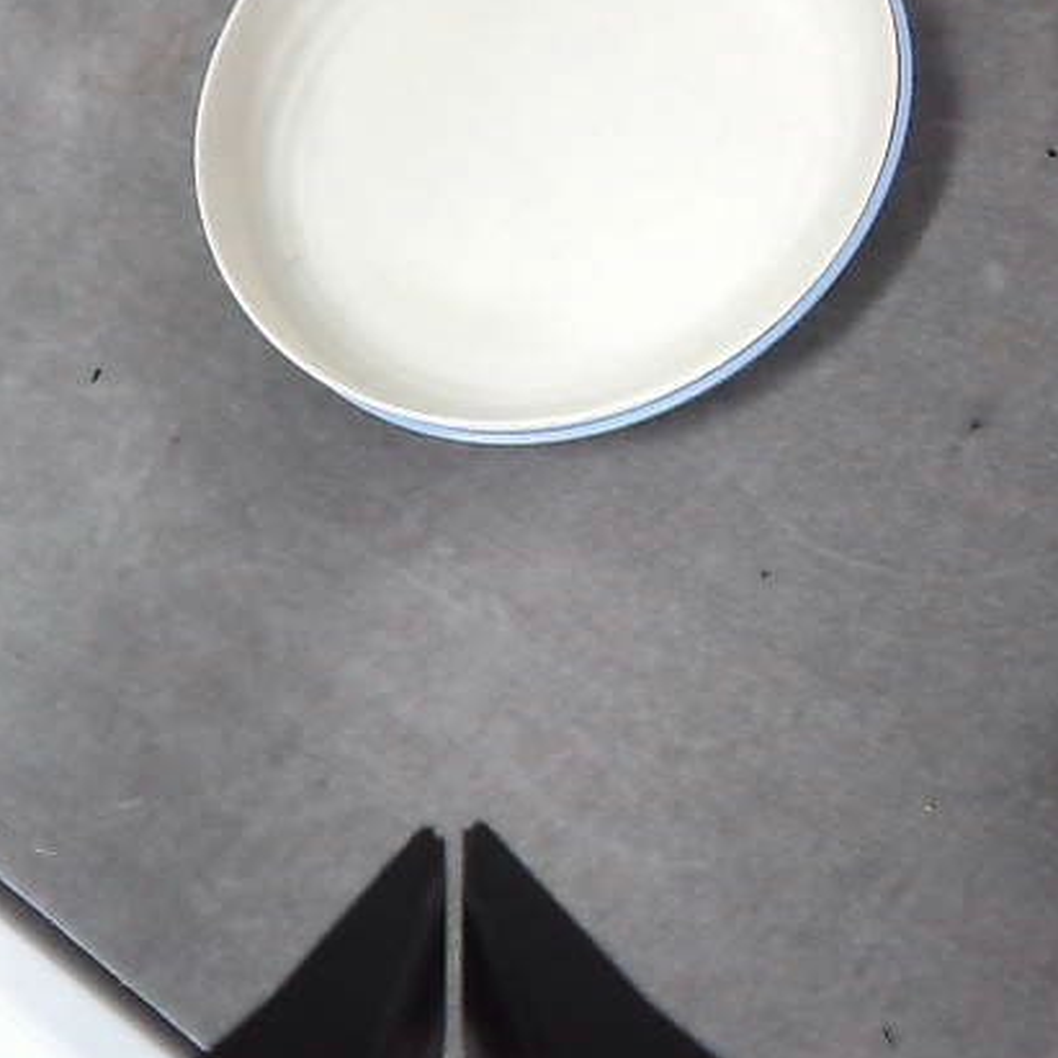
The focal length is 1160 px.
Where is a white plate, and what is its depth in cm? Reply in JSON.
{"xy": [554, 181], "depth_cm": 35.6}
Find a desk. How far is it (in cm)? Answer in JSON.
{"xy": [891, 747], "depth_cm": 29.0}
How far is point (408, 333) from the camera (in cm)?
35.4
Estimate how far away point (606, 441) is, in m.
0.34
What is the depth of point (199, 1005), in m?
0.33
